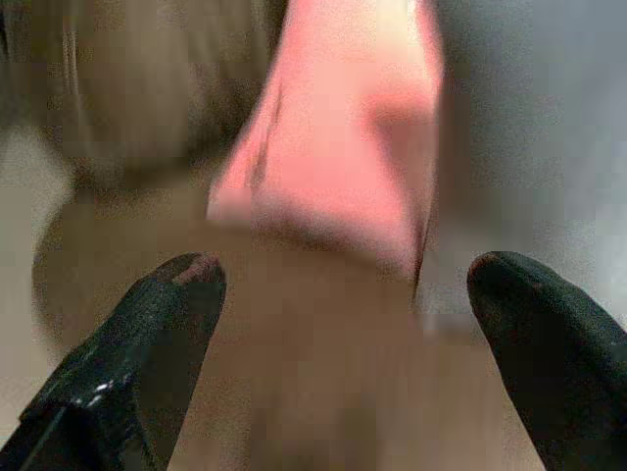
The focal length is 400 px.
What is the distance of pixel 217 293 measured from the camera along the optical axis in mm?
98

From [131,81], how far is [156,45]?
0.054 meters

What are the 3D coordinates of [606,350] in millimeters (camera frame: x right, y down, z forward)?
(45, 17, 62)

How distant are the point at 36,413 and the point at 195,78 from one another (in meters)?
0.561

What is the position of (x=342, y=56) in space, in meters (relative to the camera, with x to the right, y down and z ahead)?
(0.029, -0.208, 0.460)

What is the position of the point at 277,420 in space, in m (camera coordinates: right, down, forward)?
(-0.038, 0.175, 0.384)

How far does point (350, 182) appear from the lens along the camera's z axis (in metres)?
0.460

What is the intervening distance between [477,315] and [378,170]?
37.4 centimetres

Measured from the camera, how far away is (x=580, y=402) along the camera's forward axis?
64mm

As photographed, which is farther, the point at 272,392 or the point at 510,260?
the point at 272,392

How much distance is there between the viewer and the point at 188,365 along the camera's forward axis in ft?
0.263

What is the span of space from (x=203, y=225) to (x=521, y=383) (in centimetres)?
44.8

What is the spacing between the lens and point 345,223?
48.6cm

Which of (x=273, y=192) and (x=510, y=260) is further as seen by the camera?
(x=273, y=192)

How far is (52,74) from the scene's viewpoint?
0.439 m

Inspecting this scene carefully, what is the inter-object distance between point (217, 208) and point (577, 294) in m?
0.471

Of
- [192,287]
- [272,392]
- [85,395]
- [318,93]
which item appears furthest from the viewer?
[318,93]

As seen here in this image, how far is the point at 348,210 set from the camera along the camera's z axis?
474 mm

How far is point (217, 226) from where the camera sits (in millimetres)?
490

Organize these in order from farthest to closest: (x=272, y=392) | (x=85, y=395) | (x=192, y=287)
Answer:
1. (x=272, y=392)
2. (x=192, y=287)
3. (x=85, y=395)

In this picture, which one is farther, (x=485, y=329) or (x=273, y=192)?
(x=273, y=192)

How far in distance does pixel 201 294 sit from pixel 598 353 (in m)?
0.073

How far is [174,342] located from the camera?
0.072 metres
